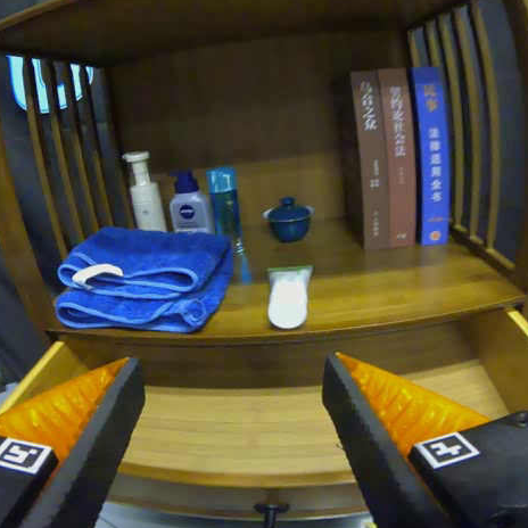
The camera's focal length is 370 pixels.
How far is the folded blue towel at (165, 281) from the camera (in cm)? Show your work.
Physical size ~ 19.7 cm
Edges: (57, 276), (229, 284)
Size in the image = sqrt((229 - 57)**2 + (284 - 276)**2) = 172 px
Distance = focal length * physical size / size in the image = 370 * 19.7 / 172 = 42.4 cm
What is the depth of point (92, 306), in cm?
36.3
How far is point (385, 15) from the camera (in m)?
0.428
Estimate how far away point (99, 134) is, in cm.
59.4
